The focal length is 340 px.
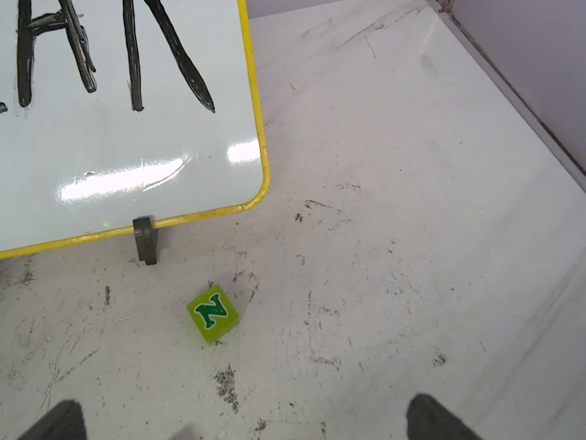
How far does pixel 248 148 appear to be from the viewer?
0.870 feet

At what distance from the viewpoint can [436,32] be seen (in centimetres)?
44.9

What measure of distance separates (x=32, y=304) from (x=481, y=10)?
60.9 centimetres

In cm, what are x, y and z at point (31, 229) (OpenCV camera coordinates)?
(-20.5, 0.7, 23.7)

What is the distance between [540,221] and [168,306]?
32.9 cm

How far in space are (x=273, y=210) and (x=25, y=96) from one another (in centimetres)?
21.3

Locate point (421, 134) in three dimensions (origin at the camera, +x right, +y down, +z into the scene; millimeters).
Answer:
(125, -80, 370)

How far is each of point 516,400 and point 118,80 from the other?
13.98 inches

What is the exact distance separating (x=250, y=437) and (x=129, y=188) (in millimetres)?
189

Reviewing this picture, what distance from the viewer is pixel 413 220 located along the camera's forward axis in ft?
1.058

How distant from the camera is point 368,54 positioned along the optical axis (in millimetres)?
421

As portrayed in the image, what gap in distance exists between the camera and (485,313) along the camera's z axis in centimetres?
29.0

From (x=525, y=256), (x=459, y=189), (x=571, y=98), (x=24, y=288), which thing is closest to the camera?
(x=24, y=288)

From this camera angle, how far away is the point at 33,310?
24.4 centimetres

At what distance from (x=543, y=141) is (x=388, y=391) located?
0.952 feet

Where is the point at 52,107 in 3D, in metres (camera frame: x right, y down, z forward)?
(-0.179, -0.078, 0.228)

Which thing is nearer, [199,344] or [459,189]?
[199,344]

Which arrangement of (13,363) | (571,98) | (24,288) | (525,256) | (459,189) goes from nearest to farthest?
(13,363)
(24,288)
(525,256)
(459,189)
(571,98)

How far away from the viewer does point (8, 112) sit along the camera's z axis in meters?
0.222

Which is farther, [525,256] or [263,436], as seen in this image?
[525,256]

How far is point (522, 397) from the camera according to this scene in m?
0.265

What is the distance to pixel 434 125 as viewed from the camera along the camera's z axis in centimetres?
37.8

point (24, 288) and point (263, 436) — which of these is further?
point (24, 288)
